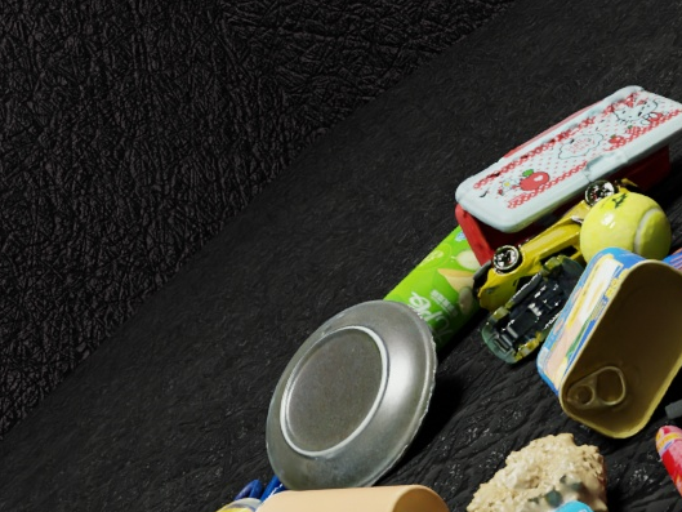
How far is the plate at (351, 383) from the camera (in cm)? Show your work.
Opposite edges: (362, 302), (360, 487)
Actual size ≈ 14.8 cm
Apparent size = √((362 − 360)² + (487 − 302)²) = 185 px
Focal length ≈ 1180 px
Depth = focal length × actual size ÷ apparent size = 1180 × 14.8 ÷ 185 = 94.4 cm
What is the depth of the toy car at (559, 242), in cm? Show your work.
Opposite edges: (474, 288), (666, 226)
Actual size ≈ 15.8 cm
Apparent size = √((666 − 474)² + (288 − 226)²) = 202 px
Depth = focal length × actual size ÷ apparent size = 1180 × 15.8 ÷ 202 = 92.3 cm
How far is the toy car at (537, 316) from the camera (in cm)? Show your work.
Opposite edges: (490, 351), (584, 266)
Actual size ≈ 9.6 cm
Apparent size = √((584 − 490)² + (351 − 266)²) = 127 px
Depth = focal length × actual size ÷ apparent size = 1180 × 9.6 ÷ 127 = 89.2 cm
